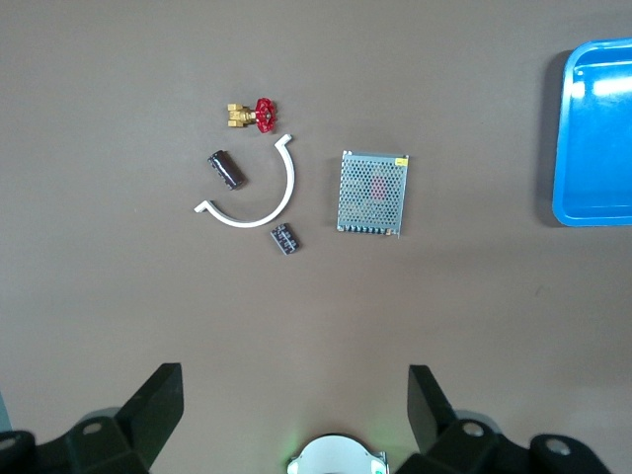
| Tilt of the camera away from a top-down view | 13° |
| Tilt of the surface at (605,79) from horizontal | 1° |
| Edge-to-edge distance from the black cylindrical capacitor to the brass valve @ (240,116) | 4.2 cm |
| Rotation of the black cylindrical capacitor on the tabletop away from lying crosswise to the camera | 53° |
